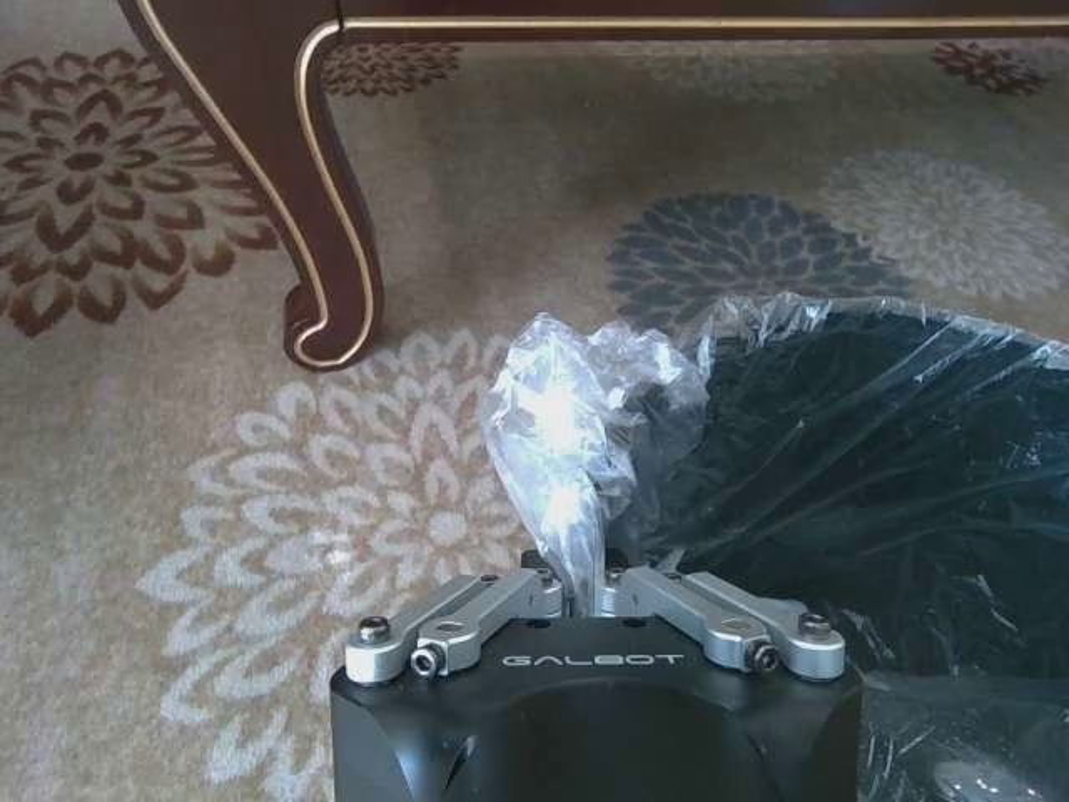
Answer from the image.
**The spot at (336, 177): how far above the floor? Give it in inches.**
7.9 inches.

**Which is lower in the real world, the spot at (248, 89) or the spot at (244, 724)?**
The spot at (244, 724).

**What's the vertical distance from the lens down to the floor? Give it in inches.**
19.4 inches.

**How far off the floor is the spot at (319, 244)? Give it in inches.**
5.7 inches.

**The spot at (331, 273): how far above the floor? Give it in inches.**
4.5 inches.

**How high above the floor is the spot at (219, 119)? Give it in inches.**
9.9 inches.

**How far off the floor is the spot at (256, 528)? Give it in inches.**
0.0 inches.

